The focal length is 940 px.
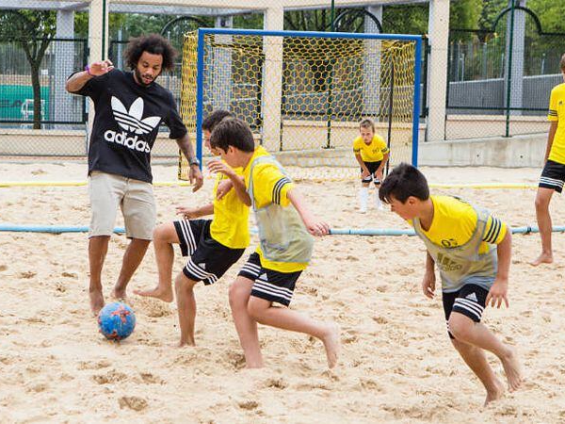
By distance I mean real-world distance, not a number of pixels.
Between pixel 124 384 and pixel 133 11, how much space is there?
1681cm

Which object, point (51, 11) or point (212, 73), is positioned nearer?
point (212, 73)

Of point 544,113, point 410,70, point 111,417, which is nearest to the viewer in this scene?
point 111,417

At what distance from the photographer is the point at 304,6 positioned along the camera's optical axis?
1899cm

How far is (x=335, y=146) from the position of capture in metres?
18.0

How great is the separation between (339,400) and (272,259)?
0.84 m

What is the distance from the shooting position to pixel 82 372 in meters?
4.74

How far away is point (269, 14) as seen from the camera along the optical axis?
18.7 metres

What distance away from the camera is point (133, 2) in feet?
59.8

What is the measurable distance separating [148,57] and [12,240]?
291 centimetres

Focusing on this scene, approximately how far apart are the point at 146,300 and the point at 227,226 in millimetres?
1382

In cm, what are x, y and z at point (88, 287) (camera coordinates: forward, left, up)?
(674, 139, -54)

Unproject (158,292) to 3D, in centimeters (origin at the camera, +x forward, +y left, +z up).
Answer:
(557, 74, -48)

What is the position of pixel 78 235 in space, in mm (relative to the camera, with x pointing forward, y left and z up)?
(8467, 1835, -208)

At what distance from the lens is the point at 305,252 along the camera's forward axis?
489cm

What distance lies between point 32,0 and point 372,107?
7503 mm

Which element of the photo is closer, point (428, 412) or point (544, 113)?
point (428, 412)

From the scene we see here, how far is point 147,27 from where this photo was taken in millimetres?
37447

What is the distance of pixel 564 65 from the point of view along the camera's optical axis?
25.7ft

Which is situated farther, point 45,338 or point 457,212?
point 45,338

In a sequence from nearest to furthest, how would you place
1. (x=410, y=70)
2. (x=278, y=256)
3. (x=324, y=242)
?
(x=278, y=256)
(x=324, y=242)
(x=410, y=70)

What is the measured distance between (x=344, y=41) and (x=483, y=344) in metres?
13.1

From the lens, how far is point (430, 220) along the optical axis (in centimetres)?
441
